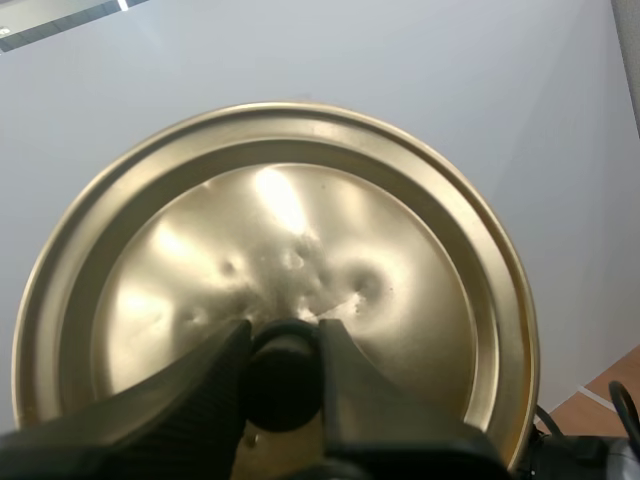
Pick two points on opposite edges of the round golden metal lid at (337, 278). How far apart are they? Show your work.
True size ≈ 16.8 cm
Edges: (41, 254), (529, 294)
Size in pixels = √((529 - 41)² + (294 - 254)²) = 490 px
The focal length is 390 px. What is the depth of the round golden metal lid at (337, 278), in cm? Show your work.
Distance = focal length · true size / size in pixels = 390 · 16.8 / 490 = 13.4 cm
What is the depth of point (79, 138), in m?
0.383
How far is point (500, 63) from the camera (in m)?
0.528
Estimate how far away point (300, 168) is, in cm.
14.5
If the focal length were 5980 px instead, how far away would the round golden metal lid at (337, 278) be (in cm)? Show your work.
Distance = focal length · true size / size in pixels = 5980 · 16.8 / 490 = 205.0 cm
